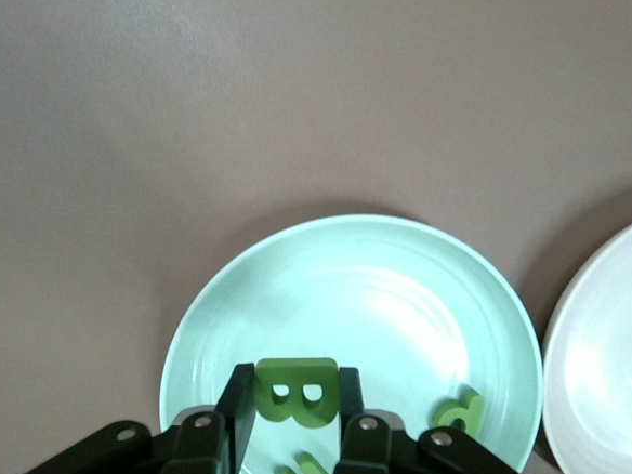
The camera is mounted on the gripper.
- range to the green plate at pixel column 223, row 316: 0.22m
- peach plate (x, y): No peach plate visible
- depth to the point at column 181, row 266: 0.23m
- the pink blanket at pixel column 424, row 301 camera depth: Not in this picture
